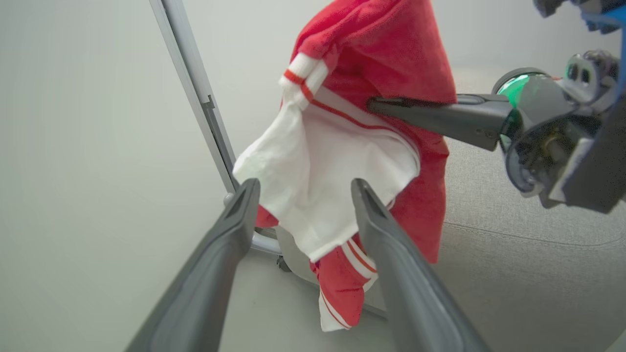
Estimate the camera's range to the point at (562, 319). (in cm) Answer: It's roughly 26.7 cm from the lens.
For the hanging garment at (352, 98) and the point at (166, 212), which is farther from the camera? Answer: The point at (166, 212).
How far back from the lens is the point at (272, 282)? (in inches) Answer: The camera is 26.9 in from the point at (272, 282).
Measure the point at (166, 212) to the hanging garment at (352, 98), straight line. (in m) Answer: 0.520 m or so.
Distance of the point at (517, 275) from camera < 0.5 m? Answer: Yes
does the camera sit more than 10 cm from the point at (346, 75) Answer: Yes
